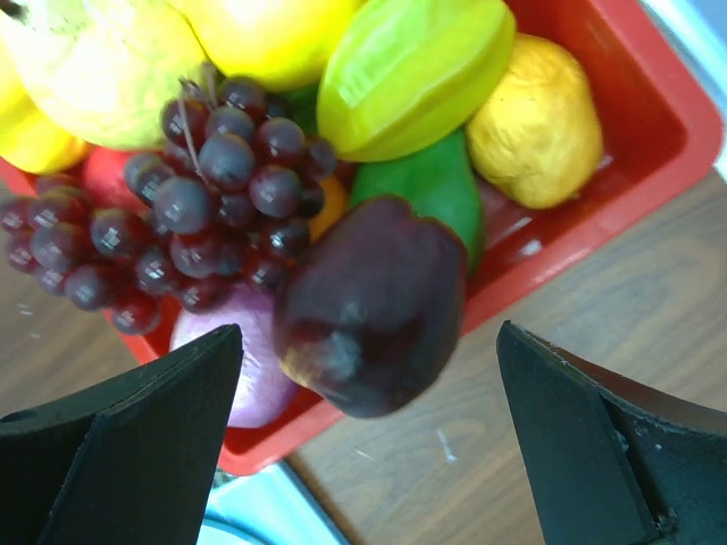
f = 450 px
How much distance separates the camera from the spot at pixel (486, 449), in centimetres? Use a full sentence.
The distance between the lens and the spot at pixel (486, 449) is 29.4 cm.
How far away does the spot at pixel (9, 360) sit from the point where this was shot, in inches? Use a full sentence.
The distance from the camera to the spot at pixel (9, 360) is 14.6 in.
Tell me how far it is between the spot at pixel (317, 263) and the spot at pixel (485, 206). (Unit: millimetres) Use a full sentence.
Taking depth into account, the spot at pixel (317, 263) and the spot at pixel (485, 206) are 144 mm apart.
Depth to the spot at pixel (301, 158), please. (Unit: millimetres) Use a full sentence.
The spot at pixel (301, 158) has a depth from the camera of 183 mm.
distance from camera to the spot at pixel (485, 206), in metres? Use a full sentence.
The z-distance from the camera to the spot at pixel (485, 206) is 0.265 m.
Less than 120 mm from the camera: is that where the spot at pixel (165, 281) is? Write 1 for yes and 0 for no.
0
